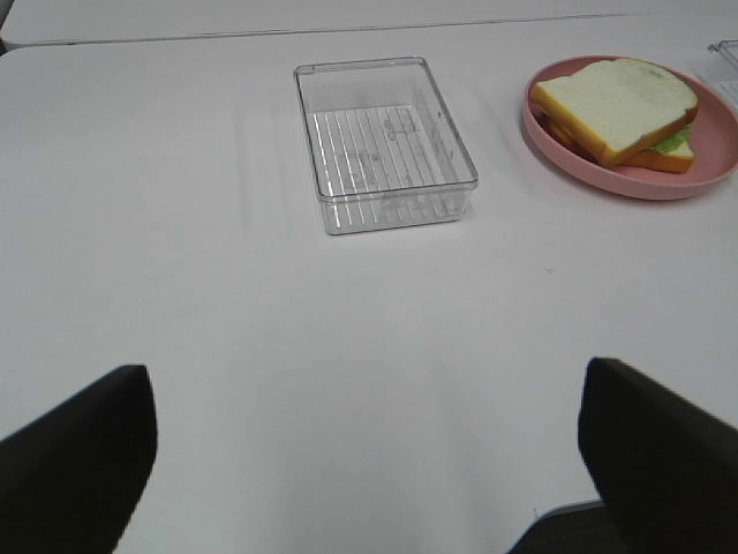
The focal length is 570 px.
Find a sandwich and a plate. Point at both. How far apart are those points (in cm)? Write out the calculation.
Sandwich: pixel (620, 109), depth ≈ 53.8 cm
Plate: pixel (713, 141), depth ≈ 57.0 cm
Offset in the image plane ≈ 10.8 cm
Depth offset = 57.0 - 53.8 = 3.2 cm
Straight-line distance = sqrt(offset in the image plane^2 + depth offset^2) = sqrt(10.8^2 + 3.2^2) = 11.3 cm
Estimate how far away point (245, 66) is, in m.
0.644
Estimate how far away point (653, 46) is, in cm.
70.5
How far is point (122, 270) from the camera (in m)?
0.451
